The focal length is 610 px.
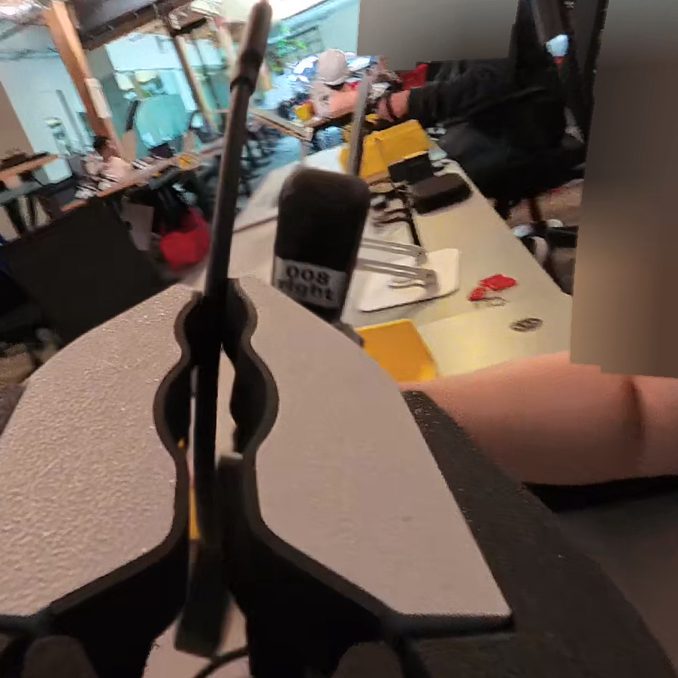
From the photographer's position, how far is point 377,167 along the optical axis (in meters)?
2.087

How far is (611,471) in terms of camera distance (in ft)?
1.590

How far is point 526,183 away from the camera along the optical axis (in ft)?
7.338

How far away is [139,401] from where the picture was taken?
88mm

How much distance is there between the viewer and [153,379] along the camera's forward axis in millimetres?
92

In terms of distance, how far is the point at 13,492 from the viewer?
0.070 metres

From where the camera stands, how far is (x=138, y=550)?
6.7 cm

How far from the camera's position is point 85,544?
66 mm
